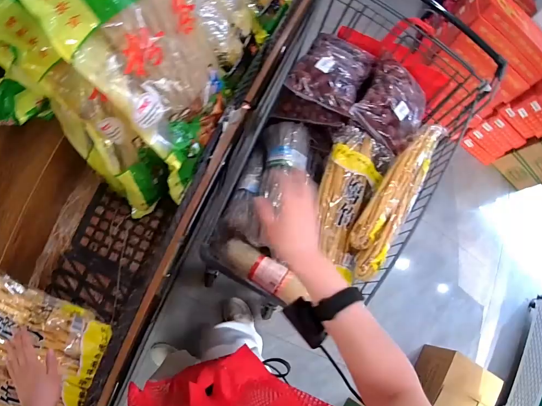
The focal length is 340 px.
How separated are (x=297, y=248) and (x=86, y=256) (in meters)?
0.450

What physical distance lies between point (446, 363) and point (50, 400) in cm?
149.5

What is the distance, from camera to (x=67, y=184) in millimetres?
619

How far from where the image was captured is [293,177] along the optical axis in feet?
1.553

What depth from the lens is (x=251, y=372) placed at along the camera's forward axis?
0.443m

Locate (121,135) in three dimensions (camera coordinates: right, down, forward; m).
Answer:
(-0.231, -0.113, 0.487)

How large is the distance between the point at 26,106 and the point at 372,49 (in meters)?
0.803

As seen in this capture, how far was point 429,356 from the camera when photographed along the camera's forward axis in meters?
1.397

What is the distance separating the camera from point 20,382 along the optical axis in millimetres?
340

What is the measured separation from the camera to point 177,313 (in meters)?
1.274

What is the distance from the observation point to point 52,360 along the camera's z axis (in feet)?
1.268

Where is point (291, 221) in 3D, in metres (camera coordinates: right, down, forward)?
(0.028, 0.025, 0.452)

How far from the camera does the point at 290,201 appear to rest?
0.462 meters

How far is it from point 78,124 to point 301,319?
0.462m

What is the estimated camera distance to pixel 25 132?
21.07 inches

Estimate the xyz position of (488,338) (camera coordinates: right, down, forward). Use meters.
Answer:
(1.365, 0.741, 1.613)
